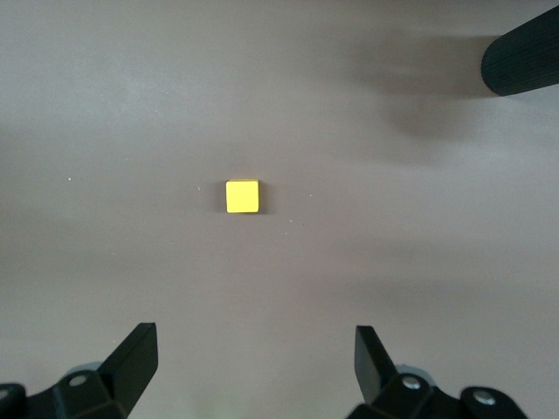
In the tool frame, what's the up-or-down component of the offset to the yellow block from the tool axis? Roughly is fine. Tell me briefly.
About 5 cm up.
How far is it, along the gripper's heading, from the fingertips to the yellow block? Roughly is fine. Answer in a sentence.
I'd say 38 cm.
